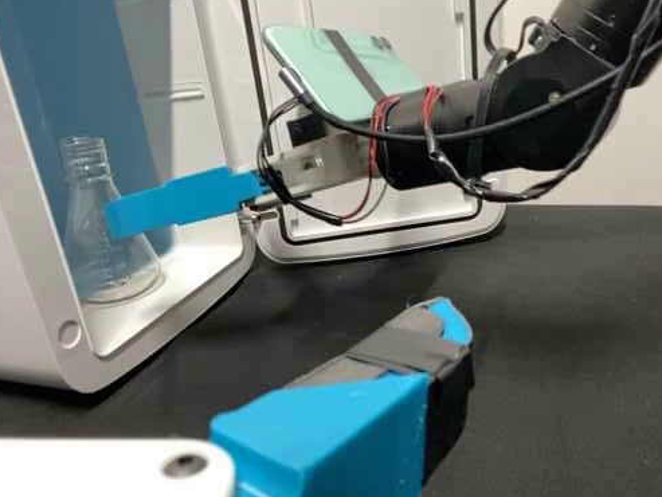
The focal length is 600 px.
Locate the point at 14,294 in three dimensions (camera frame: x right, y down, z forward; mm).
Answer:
(-199, 29, 391)

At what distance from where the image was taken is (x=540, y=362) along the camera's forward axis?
1.324 ft

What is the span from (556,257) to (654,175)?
19.0 centimetres

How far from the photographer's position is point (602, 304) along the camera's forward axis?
46.7 centimetres

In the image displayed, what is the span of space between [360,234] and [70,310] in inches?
11.53

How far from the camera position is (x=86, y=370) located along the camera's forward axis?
41.9 cm

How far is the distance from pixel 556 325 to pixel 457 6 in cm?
30.3

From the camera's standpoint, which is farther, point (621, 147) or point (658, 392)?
point (621, 147)

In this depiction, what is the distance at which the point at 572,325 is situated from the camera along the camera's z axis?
1.452 ft

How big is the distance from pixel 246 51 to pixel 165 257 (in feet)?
0.72

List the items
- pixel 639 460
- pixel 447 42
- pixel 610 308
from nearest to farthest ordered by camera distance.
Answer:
pixel 639 460
pixel 610 308
pixel 447 42

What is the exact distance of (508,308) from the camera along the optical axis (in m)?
0.48

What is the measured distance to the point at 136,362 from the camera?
46.0 cm

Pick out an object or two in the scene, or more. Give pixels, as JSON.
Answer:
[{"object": "flask", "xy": [96, 220]}]

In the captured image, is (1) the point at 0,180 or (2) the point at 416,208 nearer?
(1) the point at 0,180

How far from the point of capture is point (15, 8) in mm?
591

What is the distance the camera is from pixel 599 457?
12.37 inches

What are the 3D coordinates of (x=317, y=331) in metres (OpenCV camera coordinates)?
(-0.011, 0.067, 0.486)
